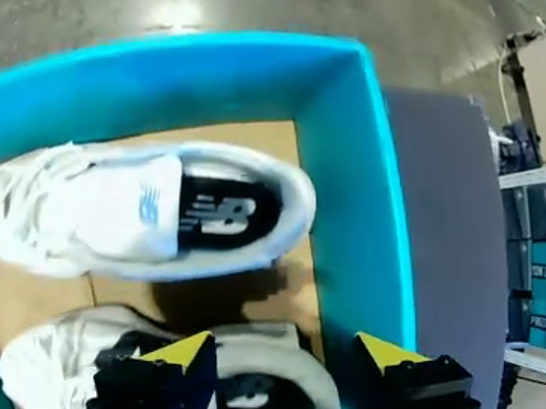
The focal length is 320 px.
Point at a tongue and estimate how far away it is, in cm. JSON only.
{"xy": [119, 209], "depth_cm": 16.4}
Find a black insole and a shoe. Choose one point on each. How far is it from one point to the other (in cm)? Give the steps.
Black insole: at (226, 214), depth ≈ 19.4 cm
Shoe: at (179, 211), depth ≈ 18.5 cm
Gap in the image plane ≈ 2.8 cm
Depth gap = 19.4 − 18.5 = 0.9 cm
Total distance = √(gap in the image plane² + depth gap²) = √(2.8² + 0.9²) = 2.9 cm
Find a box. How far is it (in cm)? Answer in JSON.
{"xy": [116, 90], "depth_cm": 17.5}
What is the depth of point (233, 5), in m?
1.104
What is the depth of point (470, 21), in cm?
156.4
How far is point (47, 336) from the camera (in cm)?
16.8
